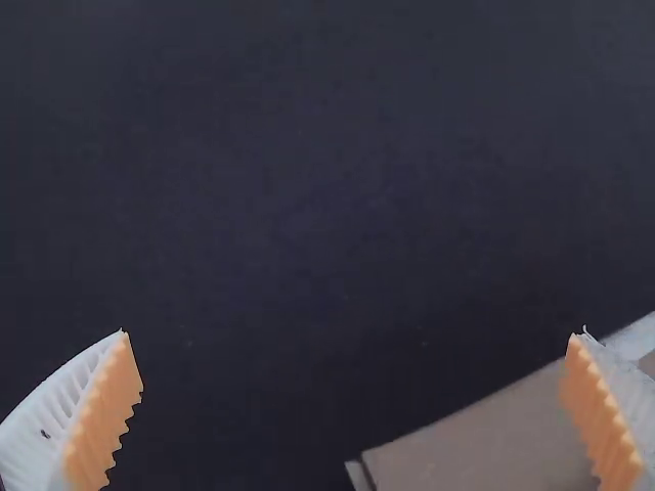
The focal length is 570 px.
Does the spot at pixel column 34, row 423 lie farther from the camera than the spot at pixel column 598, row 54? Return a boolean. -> false
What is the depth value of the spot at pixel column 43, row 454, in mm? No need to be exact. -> Estimated at 84 mm.
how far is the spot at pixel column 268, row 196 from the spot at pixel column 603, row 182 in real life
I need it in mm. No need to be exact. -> ~223 mm
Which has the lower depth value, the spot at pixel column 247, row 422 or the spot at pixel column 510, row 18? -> The spot at pixel column 247, row 422 sits closer.
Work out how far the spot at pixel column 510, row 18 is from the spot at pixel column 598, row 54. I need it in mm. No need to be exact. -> They're about 80 mm apart.
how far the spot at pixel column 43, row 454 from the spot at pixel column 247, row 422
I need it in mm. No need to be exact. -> approx 215 mm
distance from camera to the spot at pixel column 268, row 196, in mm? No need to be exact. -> Around 347 mm.
